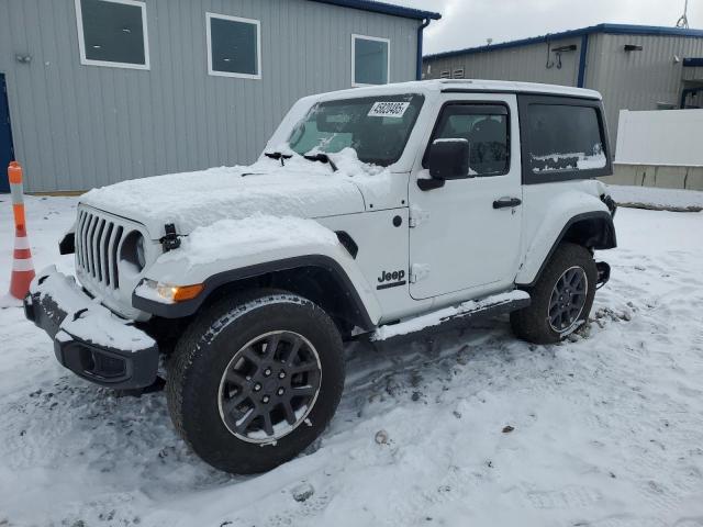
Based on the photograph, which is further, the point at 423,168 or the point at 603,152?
the point at 603,152

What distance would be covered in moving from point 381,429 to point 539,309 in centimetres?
173

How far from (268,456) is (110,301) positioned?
43.8 inches

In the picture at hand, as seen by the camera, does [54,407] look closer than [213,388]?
No

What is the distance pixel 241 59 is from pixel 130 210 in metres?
9.23

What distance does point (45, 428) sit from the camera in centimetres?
298

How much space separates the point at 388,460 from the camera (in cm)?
274

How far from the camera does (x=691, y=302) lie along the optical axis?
504cm

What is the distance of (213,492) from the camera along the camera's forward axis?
252 cm

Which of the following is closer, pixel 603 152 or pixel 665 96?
pixel 603 152

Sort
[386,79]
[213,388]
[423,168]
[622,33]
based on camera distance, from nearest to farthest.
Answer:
[213,388] < [423,168] < [386,79] < [622,33]

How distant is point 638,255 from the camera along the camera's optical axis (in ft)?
22.2

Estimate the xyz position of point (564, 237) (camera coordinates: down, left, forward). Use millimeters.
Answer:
(-208, -1716, 4375)

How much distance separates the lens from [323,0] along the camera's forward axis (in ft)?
37.2

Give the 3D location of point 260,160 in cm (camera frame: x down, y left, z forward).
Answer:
(-74, 65, 391)

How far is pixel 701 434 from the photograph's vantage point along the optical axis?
2.97 metres

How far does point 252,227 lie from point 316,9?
1034 centimetres

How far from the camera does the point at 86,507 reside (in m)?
2.41

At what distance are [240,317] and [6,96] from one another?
850cm

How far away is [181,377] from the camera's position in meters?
2.38

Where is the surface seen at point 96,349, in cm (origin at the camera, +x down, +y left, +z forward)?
(37, 110, 233)

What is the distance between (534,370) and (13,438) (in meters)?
3.20

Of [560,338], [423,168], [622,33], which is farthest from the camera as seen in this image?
[622,33]
